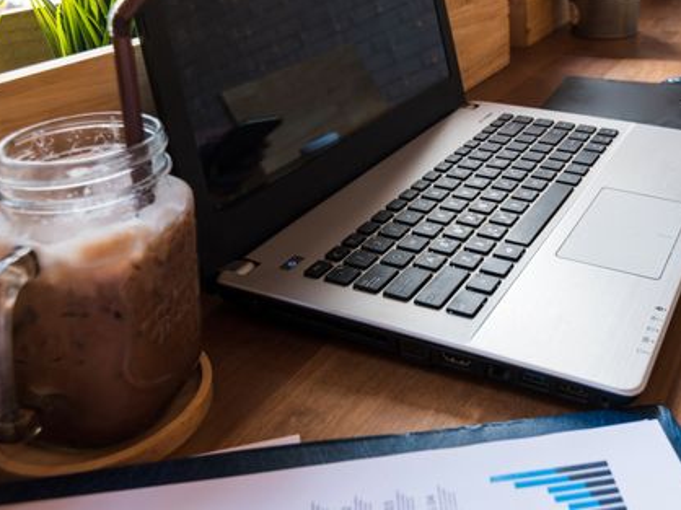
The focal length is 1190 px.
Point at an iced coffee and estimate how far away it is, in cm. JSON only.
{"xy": [101, 300], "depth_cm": 51.4}
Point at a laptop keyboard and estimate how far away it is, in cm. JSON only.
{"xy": [466, 215], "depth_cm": 68.5}
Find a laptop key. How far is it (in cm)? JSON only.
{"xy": [540, 214], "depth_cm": 68.7}
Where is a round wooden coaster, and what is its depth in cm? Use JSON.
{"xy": [108, 455], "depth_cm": 54.6}
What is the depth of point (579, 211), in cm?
69.2
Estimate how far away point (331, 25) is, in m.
0.755
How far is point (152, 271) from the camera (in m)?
0.526
